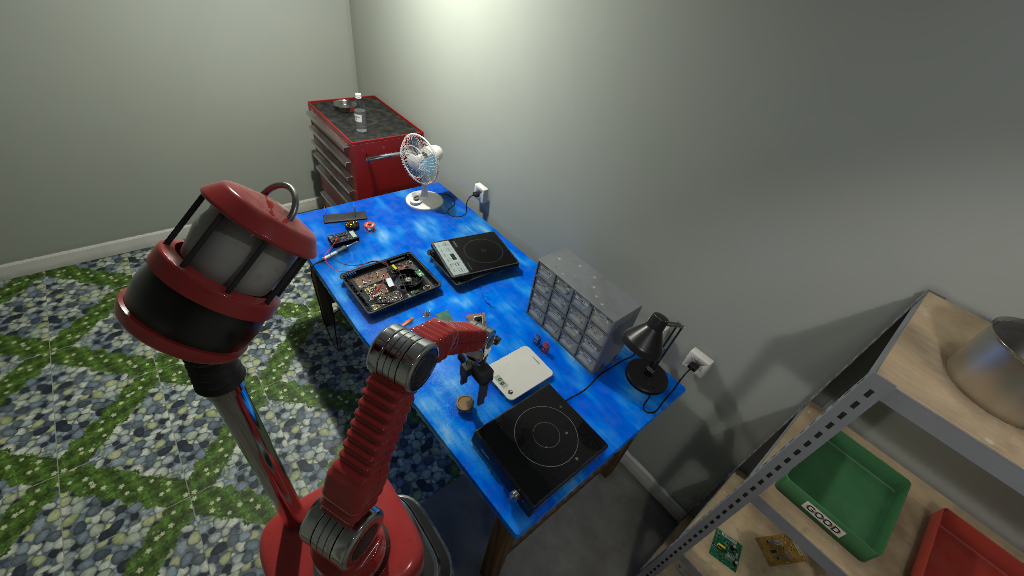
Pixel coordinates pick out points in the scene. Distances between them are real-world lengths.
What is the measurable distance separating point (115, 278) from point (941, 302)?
3873mm

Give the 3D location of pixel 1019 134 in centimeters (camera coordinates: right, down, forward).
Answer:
(100.7, -30.5, 82.5)

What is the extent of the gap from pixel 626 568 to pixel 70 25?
372.9cm

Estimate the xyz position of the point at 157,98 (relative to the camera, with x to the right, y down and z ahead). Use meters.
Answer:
(-2.096, -1.120, 2.457)

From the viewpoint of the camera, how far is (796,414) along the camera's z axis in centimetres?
136.2

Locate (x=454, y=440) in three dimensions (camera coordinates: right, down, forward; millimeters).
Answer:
(-186, 492, 1341)

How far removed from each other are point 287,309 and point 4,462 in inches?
50.69

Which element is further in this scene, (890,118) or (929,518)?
(929,518)

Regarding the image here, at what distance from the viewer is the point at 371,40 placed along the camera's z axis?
2.725 metres

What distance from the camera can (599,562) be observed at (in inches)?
71.20

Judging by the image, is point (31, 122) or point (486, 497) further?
point (31, 122)

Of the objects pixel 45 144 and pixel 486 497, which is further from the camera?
pixel 45 144

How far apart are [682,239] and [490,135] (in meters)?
1.128

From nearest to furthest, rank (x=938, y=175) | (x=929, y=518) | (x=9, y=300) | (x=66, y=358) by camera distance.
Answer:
(x=938, y=175) < (x=929, y=518) < (x=66, y=358) < (x=9, y=300)

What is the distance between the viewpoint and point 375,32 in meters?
2.649

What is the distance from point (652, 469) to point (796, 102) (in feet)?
5.430

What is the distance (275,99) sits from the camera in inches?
111.91

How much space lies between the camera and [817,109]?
1.057m

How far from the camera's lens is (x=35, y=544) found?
158.7 cm

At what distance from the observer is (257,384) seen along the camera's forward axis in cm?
221.2

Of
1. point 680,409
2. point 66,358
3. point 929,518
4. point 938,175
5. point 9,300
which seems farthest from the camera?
point 9,300

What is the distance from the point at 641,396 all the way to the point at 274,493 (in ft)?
3.976

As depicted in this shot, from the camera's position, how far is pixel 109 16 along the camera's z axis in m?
2.153
